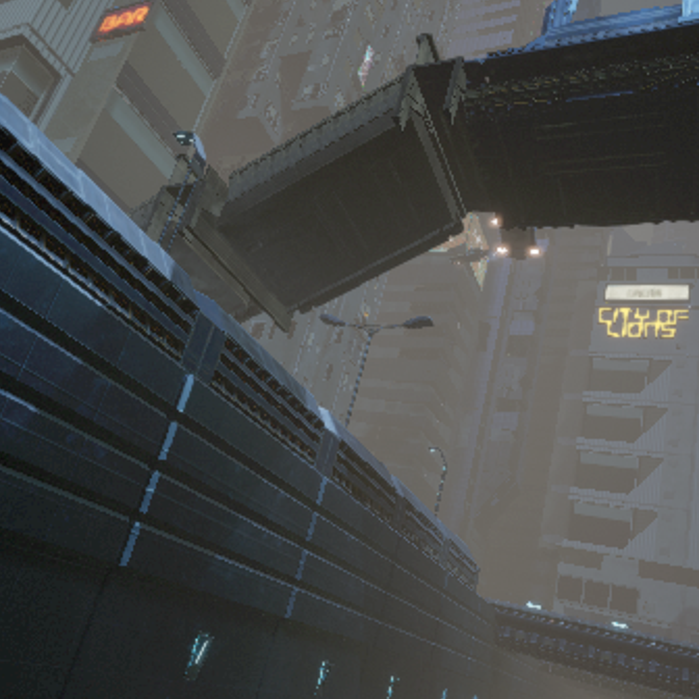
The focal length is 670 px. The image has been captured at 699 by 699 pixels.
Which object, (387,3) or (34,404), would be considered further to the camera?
(387,3)

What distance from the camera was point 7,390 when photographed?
9018 millimetres

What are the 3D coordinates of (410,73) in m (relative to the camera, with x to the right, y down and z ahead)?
(1.44, -6.60, 16.52)

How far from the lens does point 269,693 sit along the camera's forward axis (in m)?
15.3

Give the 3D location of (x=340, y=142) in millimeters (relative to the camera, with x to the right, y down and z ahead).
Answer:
(-286, -5333, 17654)

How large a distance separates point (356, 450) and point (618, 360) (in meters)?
68.7

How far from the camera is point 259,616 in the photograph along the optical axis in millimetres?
14780

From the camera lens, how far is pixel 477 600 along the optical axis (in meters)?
30.6

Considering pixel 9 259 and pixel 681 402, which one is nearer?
pixel 9 259

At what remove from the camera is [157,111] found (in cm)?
3445

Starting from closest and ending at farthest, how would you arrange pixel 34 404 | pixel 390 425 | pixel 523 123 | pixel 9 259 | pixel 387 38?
pixel 9 259
pixel 34 404
pixel 523 123
pixel 387 38
pixel 390 425

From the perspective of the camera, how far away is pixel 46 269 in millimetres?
9309

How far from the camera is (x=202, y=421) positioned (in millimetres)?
12465

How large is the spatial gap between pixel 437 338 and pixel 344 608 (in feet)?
179

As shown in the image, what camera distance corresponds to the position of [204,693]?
516 inches

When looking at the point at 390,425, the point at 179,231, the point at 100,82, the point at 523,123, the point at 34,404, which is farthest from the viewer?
the point at 390,425

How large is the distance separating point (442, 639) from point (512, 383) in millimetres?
54817

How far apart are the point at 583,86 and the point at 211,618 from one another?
13.9 metres

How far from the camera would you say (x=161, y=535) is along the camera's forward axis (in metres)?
11.5

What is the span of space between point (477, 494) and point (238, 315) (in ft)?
187

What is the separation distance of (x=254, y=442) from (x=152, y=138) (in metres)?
25.5

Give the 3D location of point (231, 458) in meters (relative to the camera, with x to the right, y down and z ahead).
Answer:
(-2.42, 2.26, 13.40)

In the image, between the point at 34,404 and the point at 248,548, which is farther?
the point at 248,548
